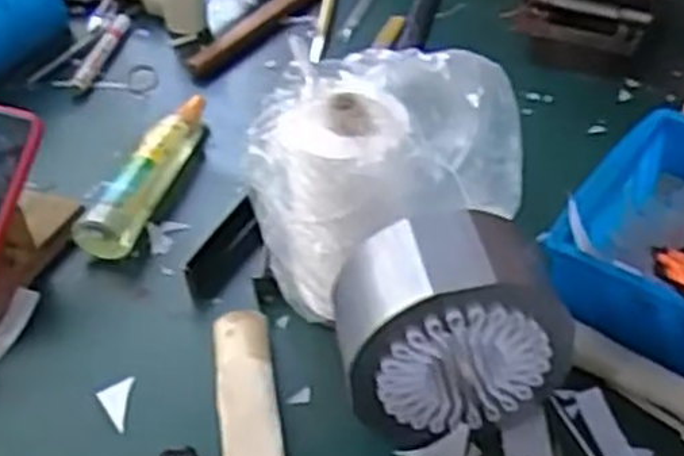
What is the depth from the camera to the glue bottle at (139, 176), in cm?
83.7
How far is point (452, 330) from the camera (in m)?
0.579
